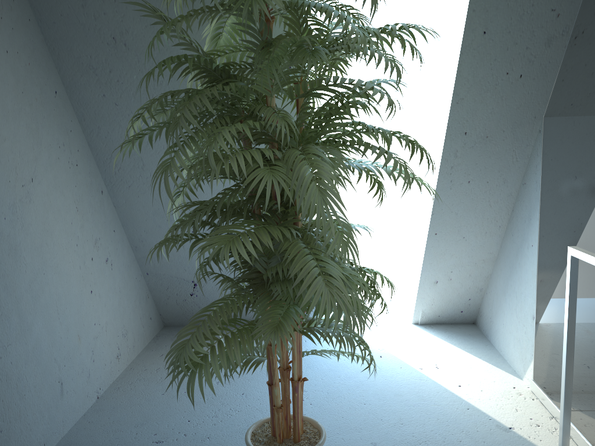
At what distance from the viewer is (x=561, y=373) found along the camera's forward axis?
7.49 feet

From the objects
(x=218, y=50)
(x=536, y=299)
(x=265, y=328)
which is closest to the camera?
(x=265, y=328)

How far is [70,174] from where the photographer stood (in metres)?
2.42

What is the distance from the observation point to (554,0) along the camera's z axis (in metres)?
2.04

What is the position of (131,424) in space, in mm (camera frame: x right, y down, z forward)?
(-775, 938, 2400)

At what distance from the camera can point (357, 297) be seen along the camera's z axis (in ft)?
4.39

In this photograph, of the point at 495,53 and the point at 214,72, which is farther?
the point at 495,53

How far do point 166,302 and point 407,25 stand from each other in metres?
2.61

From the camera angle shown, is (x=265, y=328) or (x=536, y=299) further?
(x=536, y=299)

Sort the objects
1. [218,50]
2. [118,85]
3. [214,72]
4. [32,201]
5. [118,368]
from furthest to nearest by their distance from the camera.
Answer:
[118,368] > [118,85] > [32,201] > [218,50] > [214,72]

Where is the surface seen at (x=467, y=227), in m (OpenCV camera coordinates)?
(0.97, 0.03, 2.95)

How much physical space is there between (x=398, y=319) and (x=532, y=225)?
1.40 meters

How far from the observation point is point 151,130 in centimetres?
161

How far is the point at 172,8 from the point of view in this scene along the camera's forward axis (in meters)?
2.11

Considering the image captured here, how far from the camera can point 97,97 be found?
2414 mm

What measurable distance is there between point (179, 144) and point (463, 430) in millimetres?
1775

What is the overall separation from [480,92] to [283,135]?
1318mm

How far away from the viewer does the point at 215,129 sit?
1.49 metres

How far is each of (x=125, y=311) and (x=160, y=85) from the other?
1401mm

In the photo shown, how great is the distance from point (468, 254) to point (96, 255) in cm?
212

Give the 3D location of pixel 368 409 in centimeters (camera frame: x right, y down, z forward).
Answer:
(34, 90, 247)

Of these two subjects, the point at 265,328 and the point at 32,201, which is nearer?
the point at 265,328

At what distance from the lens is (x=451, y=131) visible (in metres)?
2.49
